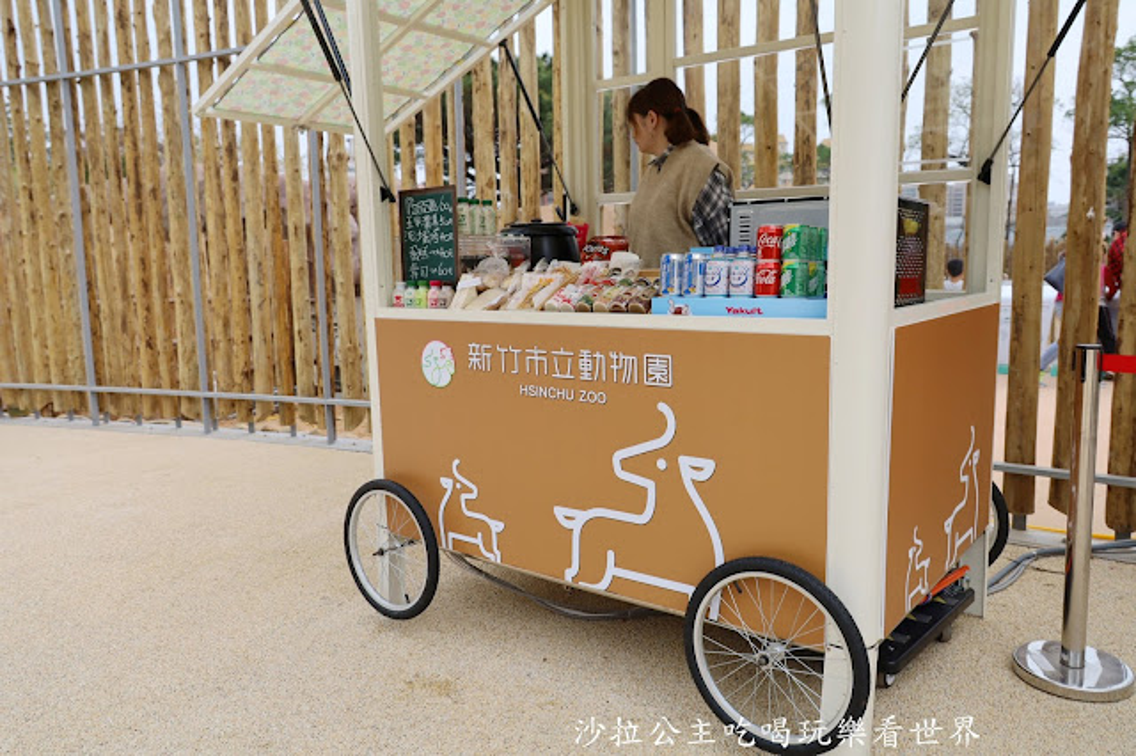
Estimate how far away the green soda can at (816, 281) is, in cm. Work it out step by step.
Edges: (817, 260), (816, 298)
Actual size ≈ 9.5 cm
Size in the image = sqrt((817 - 816)^2 + (298 - 260)^2) = 38 px
Focal length ≈ 850 px
Distance = focal length * actual size / size in the image = 850 * 9.5 / 38 = 212.5 cm
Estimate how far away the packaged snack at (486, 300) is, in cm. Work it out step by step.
Edges: (468, 304), (506, 300)
Actual size ≈ 12.3 cm
Size in the image = sqrt((506 - 468)^2 + (304 - 300)^2) = 38 px
Distance = focal length * actual size / size in the image = 850 * 12.3 / 38 = 275.1 cm
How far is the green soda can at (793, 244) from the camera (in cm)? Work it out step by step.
Edges: (793, 223), (793, 259)
Actual size ≈ 9.0 cm
Size in the image = 259 - 223 = 36 px
Distance = focal length * actual size / size in the image = 850 * 9.0 / 36 = 212.5 cm
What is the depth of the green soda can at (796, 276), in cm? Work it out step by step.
Edges: (794, 259), (794, 297)
Actual size ≈ 9.5 cm
Size in the image = 297 - 259 = 38 px
Distance = focal length * actual size / size in the image = 850 * 9.5 / 38 = 212.5 cm
